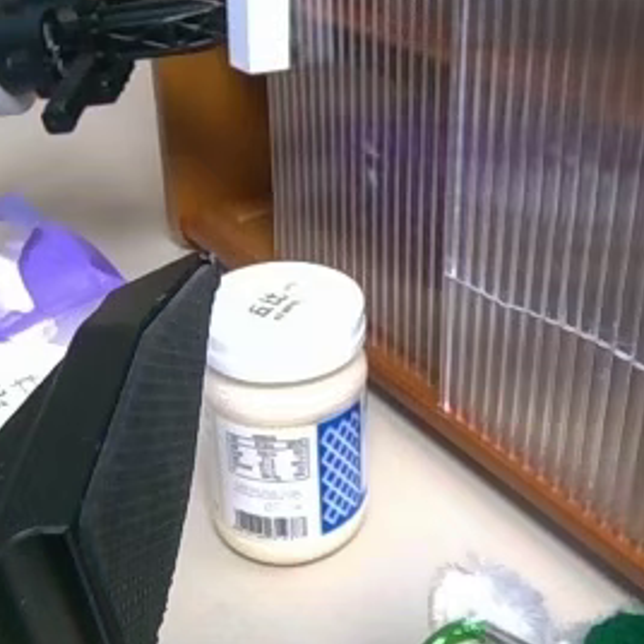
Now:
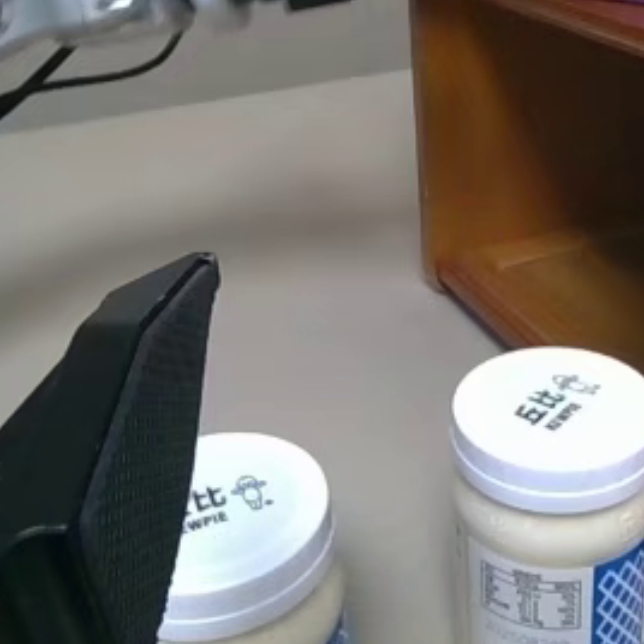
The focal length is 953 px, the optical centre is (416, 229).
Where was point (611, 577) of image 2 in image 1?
[331, 434]
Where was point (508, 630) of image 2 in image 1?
[252, 488]
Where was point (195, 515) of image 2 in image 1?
out of view
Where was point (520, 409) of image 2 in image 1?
[252, 308]
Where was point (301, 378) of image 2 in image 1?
hidden
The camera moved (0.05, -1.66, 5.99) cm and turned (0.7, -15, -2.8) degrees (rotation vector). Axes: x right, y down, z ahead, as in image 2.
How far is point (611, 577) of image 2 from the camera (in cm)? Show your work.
Match in image 1: (331, 434)
Lens distortion: small
With the camera's turn undone = (331, 434) rotated by (-0.7, 15, 2.8) degrees = (572, 450)
Shift in y = 450 - 577 = -127 px
Pixels from centre = 450 - 229 = 221 px
Depth = (focal length * move down - pixels from centre * move ahead) / shift = (953 * (-1.66) - 221 * 5.99) / (-127) = (-1581.98 - 1323.79) / (-127) = -2905.77 / (-127) = 22.9 cm
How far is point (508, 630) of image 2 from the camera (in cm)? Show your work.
Match in image 1: (252, 488)
Lens distortion: small
With the camera's turn undone = (252, 488) rotated by (-0.7, 15, 2.8) degrees = (490, 495)
Shift in y = 495 - 630 = -135 px
Pixels from centre = 495 - 229 = 266 px
Depth = (focal length * move down - pixels from centre * move ahead) / shift = (953 * (-1.66) - 266 * 5.99) / (-135) = (-1581.98 - 1593.34) / (-135) = -3175.32 / (-135) = 23.5 cm
